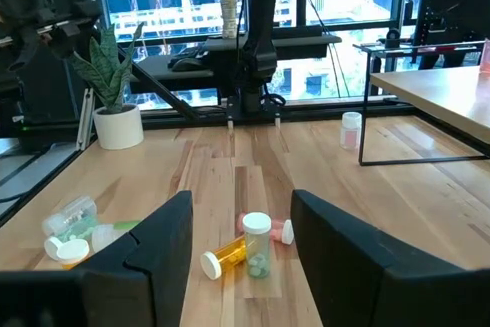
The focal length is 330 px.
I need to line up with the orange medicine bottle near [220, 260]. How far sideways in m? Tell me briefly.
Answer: Something like 0.008m to the left.
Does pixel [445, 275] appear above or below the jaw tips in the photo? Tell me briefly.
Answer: Pixel [445, 275] appears below the jaw tips in the photo.
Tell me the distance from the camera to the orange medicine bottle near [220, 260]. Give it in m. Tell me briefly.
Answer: Approximately 0.323m.
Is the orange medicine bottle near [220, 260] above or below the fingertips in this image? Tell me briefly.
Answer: The orange medicine bottle near [220, 260] appears below the fingertips in the image.
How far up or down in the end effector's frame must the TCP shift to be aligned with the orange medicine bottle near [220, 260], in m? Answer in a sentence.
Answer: The gripper should go 0.163m down.
